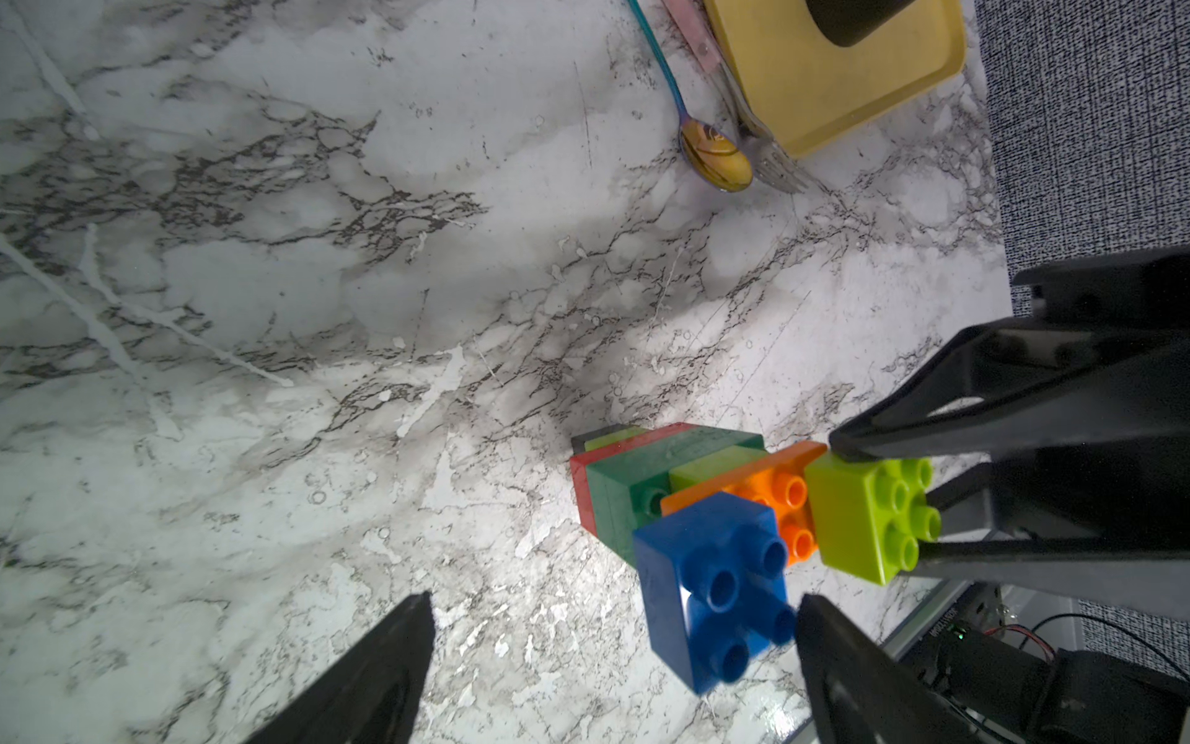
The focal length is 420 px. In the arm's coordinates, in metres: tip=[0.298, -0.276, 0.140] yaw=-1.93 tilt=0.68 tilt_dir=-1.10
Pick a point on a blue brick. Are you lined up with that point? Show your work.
Blue brick: at (725, 538)
Where the gripper would land if lowered straight down: (487, 491)
Gap right in the image ≈ 0.020 m
Gap up in the image ≈ 0.018 m, ignoring height (the point only appears below the landing spot because of the viewpoint)
Image right, in the arm's axes = (cos(yaw), sin(yaw)) = (cos(-1.93), sin(-1.93)) = (-0.352, -0.936)
Image up, in the arm's axes = (-sin(yaw), cos(yaw)) = (0.936, -0.352)
Move = gap right * image right + gap up * image up = 0.020 * (-0.352, -0.936) + 0.018 * (0.936, -0.352) = (0.010, -0.025) m
Goal = tip + move = (0.298, -0.276) + (0.010, -0.025) = (0.308, -0.301) m
Length of the move = sqrt(0.010^2 + (-0.025)^2) = 0.027 m
Lined up (within 0.02 m)? 0.027 >= 0.02, so no
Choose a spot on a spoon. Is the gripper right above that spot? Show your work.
Spoon: at (713, 153)
Where the gripper would land if lowered straight down: (487, 491)
Gap right in the image ≈ 0.128 m
Gap up in the image ≈ 0.179 m
Image right, in the arm's axes = (cos(yaw), sin(yaw)) = (cos(-1.93), sin(-1.93)) = (-0.352, -0.936)
Image up, in the arm's axes = (-sin(yaw), cos(yaw)) = (0.936, -0.352)
Move = gap right * image right + gap up * image up = 0.128 * (-0.352, -0.936) + 0.179 * (0.936, -0.352) = (0.122, -0.183) m
Goal = tip + move = (0.298, -0.276) + (0.122, -0.183) = (0.420, -0.459) m
Length of the move = sqrt(0.122^2 + (-0.183)^2) = 0.220 m
Lined up (within 0.02 m)? 0.220 >= 0.02, so no
